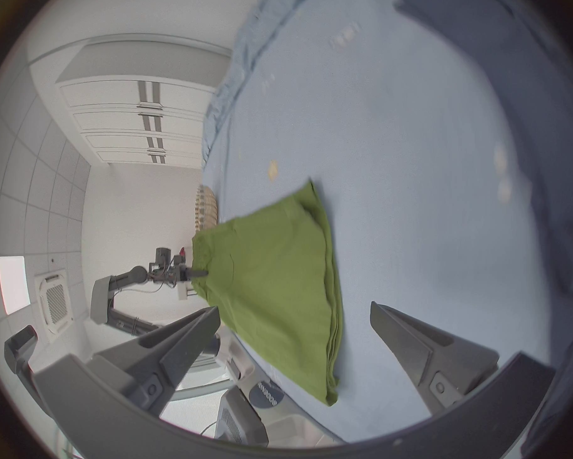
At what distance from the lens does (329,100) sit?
161 millimetres

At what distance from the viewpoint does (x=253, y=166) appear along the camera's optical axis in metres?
0.34

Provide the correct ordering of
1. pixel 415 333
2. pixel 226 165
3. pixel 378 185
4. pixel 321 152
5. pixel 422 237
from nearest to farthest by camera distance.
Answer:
1. pixel 415 333
2. pixel 422 237
3. pixel 378 185
4. pixel 321 152
5. pixel 226 165

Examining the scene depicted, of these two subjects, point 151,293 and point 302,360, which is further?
point 151,293

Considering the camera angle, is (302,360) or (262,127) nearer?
(302,360)

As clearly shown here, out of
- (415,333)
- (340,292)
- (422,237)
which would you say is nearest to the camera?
(415,333)

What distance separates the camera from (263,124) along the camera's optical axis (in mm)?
306

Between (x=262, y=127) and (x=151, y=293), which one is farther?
(x=151, y=293)

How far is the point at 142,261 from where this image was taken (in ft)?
7.89

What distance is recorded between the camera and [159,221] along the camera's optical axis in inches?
97.11

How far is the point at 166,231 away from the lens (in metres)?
2.63

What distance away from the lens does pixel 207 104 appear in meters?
1.10

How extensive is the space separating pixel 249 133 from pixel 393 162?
36.6 centimetres

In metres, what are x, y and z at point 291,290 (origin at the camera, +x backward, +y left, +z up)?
(-0.202, -0.007, -0.079)

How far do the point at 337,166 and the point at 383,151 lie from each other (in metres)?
0.05

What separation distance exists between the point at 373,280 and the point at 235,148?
50.3 cm

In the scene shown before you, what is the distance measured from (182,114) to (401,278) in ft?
6.05

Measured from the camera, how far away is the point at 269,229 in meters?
0.26

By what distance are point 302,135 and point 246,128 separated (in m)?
0.27

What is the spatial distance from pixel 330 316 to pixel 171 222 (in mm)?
3281

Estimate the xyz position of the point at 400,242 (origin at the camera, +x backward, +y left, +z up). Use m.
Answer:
(-0.108, -0.087, -0.010)

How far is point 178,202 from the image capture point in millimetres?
2547

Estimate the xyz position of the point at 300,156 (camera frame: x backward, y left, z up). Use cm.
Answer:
(-20.8, -1.8, 9.7)
